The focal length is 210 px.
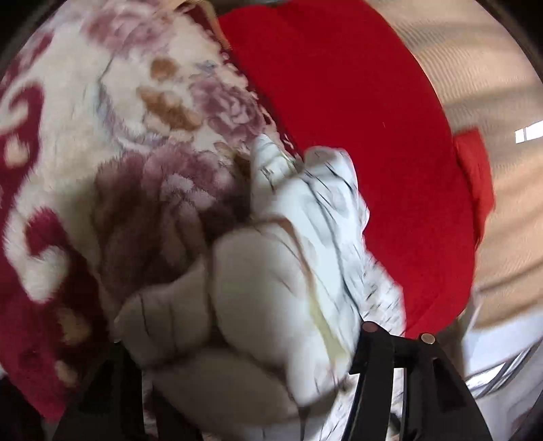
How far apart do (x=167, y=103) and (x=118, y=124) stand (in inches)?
1.85

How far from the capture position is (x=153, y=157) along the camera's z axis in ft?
0.35

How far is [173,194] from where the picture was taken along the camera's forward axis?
113 mm

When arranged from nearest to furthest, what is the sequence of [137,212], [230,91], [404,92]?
[137,212], [230,91], [404,92]

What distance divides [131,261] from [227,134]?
0.14 metres

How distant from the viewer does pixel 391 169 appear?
0.38 m

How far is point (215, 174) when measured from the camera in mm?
145

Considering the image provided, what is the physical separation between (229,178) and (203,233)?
0.06 m

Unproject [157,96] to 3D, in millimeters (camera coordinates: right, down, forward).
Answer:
(-83, -100, 112)

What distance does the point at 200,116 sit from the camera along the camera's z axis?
0.14 m

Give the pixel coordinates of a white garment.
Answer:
(287, 237)

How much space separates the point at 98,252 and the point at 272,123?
0.27 meters

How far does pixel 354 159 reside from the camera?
14.11 inches

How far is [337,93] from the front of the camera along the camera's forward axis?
0.33 m

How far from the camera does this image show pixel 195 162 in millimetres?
132

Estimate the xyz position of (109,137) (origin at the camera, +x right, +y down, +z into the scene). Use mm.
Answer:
(-91, -54, 82)

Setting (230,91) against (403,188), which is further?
(403,188)

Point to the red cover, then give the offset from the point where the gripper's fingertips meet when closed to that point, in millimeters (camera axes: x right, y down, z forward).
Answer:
(339,102), offset (136, -290, 202)

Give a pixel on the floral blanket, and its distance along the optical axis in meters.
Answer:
[119,135], 0.088 meters

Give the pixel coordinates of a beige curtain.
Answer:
(492, 85)

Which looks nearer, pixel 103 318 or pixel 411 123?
pixel 103 318
